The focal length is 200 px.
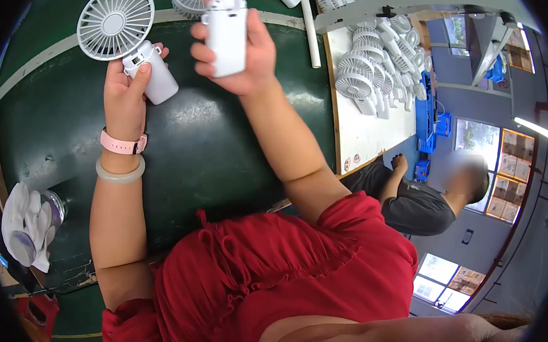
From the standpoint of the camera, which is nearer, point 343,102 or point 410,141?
point 343,102

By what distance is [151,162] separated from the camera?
0.847 feet

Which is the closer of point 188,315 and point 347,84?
point 188,315

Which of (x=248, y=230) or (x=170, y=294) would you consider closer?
(x=170, y=294)

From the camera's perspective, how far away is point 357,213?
0.780 ft

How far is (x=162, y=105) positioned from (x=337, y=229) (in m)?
0.313

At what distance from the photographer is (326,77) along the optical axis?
424 mm

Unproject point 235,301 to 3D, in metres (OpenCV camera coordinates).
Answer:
(-0.040, 0.133, 0.164)

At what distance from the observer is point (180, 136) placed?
0.278 meters

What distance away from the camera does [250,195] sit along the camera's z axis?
387mm

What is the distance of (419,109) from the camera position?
31.30 inches

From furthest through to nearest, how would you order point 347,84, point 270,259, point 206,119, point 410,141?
point 410,141 > point 347,84 > point 206,119 > point 270,259

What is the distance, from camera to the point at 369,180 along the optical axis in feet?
2.652

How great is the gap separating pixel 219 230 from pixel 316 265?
0.412 feet

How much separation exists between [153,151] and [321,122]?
1.205ft

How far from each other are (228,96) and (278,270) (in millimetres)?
276

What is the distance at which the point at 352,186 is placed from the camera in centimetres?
81.0

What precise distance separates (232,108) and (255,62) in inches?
4.94

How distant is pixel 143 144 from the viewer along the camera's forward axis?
0.706 feet

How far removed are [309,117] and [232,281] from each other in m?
0.365

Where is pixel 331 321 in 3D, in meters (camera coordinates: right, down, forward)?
(0.057, 0.150, 0.144)

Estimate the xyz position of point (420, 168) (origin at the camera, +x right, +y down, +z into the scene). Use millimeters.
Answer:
(2741, -48, 2889)

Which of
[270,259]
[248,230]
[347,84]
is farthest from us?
[347,84]
